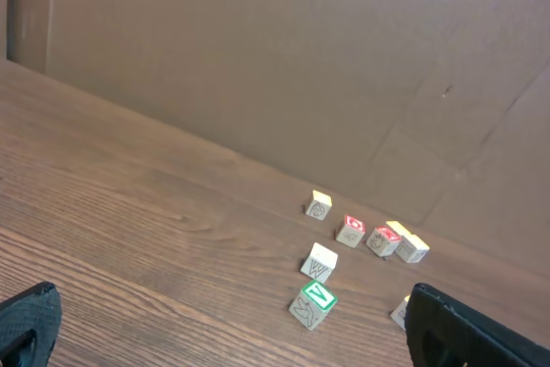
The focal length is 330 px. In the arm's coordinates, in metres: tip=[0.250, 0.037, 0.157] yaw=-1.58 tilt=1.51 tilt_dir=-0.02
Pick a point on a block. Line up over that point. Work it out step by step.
Block: at (314, 302)
Spot straight below the gripper: below the image
Offset right in the image: about 0.136 m
Offset up in the image: about 0.151 m
Image right, in the arm's axes = (cos(yaw), sin(yaw)) = (cos(-1.58), sin(-1.58)) = (-0.009, -1.000)
Image up, in the arm's axes = (-sin(yaw), cos(yaw)) = (1.000, -0.009)
Move = offset right * image right + offset up * image up = 0.136 * (-0.009, -1.000) + 0.151 * (1.000, -0.009) = (0.150, -0.137) m
Goal = tip + move = (0.250, 0.037) + (0.150, -0.137) = (0.400, -0.100) m
Length of the move = sqrt(0.150^2 + (-0.137)^2) = 0.203 m
Lined up before the move (within 0.02 m)? 0.203 >= 0.02, so no
